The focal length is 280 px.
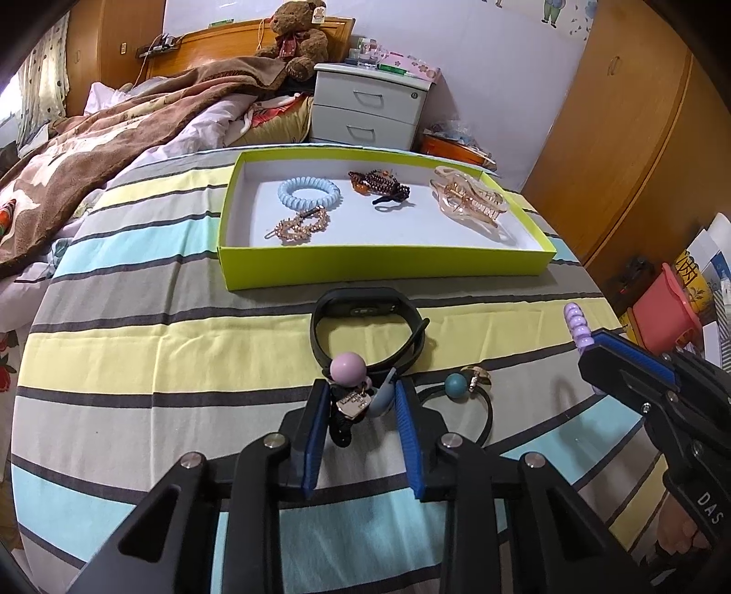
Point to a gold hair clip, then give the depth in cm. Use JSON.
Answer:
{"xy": [299, 226], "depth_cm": 19.7}

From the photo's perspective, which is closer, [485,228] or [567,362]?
[567,362]

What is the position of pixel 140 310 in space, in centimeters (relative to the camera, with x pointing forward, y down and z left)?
(13.5, -0.2, 13.8)

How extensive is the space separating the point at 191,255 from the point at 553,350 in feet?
0.911

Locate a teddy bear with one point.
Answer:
[299, 34]

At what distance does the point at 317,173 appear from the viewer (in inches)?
9.84

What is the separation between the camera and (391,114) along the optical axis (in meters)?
0.769

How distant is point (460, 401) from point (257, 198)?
0.720 ft

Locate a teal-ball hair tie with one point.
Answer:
(457, 389)

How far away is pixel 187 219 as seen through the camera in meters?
0.190

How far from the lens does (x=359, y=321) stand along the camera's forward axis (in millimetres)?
164

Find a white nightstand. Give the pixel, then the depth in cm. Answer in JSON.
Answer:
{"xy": [365, 107], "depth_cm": 76.7}

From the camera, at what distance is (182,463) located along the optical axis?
60 mm

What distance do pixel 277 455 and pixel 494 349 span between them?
151mm

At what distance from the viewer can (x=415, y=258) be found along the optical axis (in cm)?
17.4

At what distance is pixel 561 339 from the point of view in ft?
0.621

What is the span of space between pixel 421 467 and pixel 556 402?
0.485 feet

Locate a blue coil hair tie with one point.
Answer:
[309, 193]

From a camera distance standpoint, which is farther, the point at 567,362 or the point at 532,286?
the point at 532,286

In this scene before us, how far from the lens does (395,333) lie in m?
0.163

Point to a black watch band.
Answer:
(365,333)

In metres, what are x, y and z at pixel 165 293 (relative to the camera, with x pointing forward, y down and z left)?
(0.147, -0.013, 0.124)

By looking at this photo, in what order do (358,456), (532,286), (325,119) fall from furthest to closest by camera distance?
(325,119) > (532,286) > (358,456)
